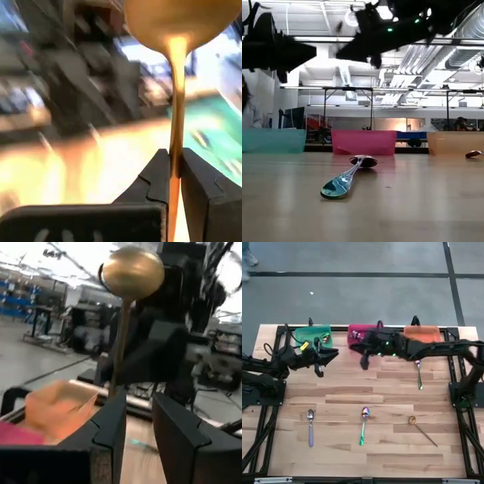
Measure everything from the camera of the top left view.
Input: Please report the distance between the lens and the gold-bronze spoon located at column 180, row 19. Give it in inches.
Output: Maybe 3.6 in.
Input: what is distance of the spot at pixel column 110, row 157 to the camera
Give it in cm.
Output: It's 46.1 cm away.
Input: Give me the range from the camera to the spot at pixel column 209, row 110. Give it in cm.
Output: Maybe 46.1 cm.
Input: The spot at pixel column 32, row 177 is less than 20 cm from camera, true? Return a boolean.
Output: False
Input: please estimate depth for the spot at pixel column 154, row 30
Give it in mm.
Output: Around 96 mm.
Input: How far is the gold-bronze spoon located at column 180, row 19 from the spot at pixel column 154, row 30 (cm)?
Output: Roughly 1.2 cm in a straight line.
